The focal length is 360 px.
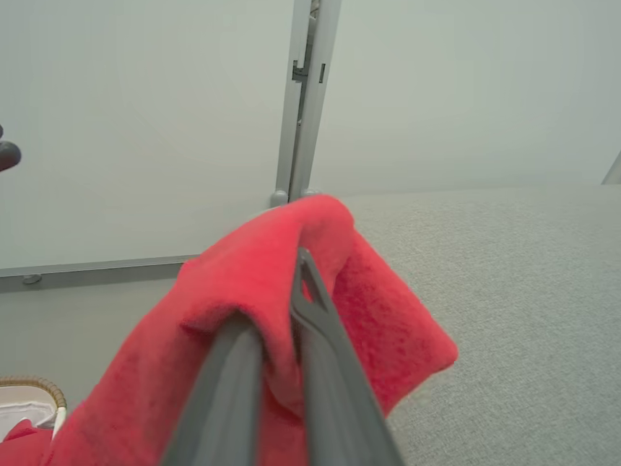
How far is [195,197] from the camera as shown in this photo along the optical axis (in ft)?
2.34

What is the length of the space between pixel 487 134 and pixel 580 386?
0.73m

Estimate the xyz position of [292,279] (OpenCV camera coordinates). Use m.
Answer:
(-0.005, 0.012, 0.089)

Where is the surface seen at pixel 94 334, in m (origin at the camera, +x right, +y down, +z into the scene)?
(-0.421, 0.200, 0.647)

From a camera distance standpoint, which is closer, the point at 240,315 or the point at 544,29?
the point at 240,315

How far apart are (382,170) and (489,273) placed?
19.39 inches

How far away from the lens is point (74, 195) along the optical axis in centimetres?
62.2

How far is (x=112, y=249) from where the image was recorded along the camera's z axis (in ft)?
2.32

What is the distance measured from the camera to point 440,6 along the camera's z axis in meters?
0.68

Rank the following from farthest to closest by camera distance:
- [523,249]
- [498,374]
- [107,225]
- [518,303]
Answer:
1. [107,225]
2. [523,249]
3. [518,303]
4. [498,374]

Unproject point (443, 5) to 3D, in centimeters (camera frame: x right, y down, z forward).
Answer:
(24.9, -42.7, 67.6)

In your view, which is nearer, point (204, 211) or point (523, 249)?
point (523, 249)

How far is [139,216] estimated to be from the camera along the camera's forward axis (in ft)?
2.27

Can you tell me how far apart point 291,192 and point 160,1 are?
429 millimetres

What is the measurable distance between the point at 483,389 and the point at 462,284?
116 millimetres

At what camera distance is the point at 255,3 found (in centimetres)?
56.9

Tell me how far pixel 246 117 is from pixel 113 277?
488mm

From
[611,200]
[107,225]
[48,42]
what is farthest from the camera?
[107,225]

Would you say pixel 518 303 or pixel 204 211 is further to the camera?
pixel 204 211

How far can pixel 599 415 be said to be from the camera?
260 mm

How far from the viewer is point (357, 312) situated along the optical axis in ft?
0.45

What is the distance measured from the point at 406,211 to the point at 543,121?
2.183 feet

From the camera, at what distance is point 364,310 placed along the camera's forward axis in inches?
5.39
